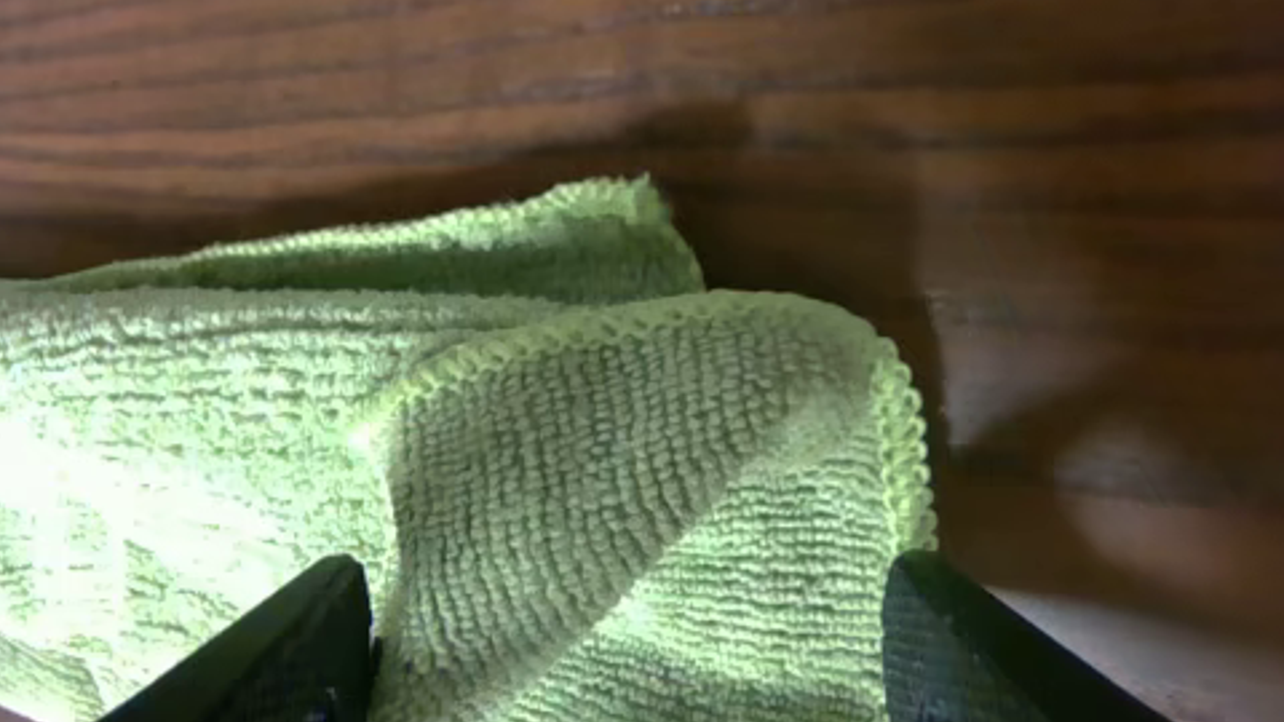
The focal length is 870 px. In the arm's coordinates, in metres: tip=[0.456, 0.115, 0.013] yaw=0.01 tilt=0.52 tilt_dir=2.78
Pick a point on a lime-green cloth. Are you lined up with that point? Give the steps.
Lime-green cloth: pixel (461, 397)
Where the gripper would land: (616, 619)
Offset right in the image: about -0.016 m
Offset up in the image: about 0.025 m
Image right, in the arm's axes = (cos(yaw), sin(yaw)) = (cos(0.01), sin(0.01)) = (1.000, 0.010)
Image up, in the arm's axes = (-sin(yaw), cos(yaw)) = (-0.010, 1.000)
Move = offset right * image right + offset up * image up = -0.016 * (1.000, 0.010) + 0.025 * (-0.010, 1.000) = (-0.016, 0.025) m
Goal = tip + move = (0.456, 0.115) + (-0.016, 0.025) = (0.440, 0.140) m
Length of the move = sqrt((-0.016)^2 + 0.025^2) = 0.030 m
Lined up (within 0.02 m)? 0.030 >= 0.02, so no
